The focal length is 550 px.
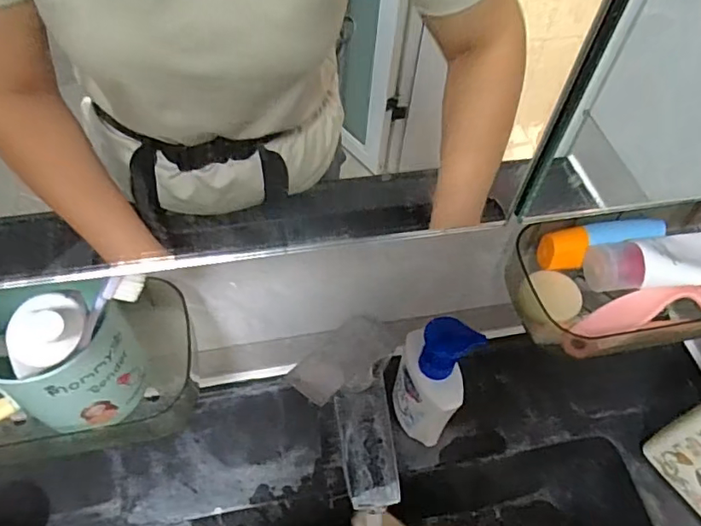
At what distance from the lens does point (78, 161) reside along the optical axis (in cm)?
52.8

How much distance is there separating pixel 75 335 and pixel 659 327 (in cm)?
40.6

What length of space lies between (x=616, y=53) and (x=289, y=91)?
0.42 m

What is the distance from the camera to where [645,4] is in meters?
0.62

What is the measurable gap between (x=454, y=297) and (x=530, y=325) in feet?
0.34

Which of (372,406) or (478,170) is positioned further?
(478,170)

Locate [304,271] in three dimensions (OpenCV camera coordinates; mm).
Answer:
(-38, 7, 448)

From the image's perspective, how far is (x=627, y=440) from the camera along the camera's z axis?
553mm

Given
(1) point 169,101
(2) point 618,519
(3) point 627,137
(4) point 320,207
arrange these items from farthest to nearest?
(4) point 320,207, (3) point 627,137, (2) point 618,519, (1) point 169,101

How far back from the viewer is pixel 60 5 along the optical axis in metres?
0.44

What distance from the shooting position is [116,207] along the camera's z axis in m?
0.55

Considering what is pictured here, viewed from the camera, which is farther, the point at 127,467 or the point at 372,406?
the point at 127,467

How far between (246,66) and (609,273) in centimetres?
35.1

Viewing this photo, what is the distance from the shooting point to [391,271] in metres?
0.48

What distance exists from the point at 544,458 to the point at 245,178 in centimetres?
46.7

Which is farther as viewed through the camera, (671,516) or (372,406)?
(671,516)

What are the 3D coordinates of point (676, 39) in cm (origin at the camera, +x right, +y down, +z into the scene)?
(34.8, -23.8, 58.5)

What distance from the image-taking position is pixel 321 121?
69.0 cm

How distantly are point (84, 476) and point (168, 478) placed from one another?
7.7 centimetres

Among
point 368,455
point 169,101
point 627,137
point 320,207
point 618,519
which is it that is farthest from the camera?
point 320,207

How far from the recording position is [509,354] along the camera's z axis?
596mm

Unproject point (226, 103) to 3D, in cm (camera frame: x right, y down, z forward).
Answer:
(-11.7, -15.0, 51.6)

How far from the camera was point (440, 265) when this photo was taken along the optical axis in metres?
0.49
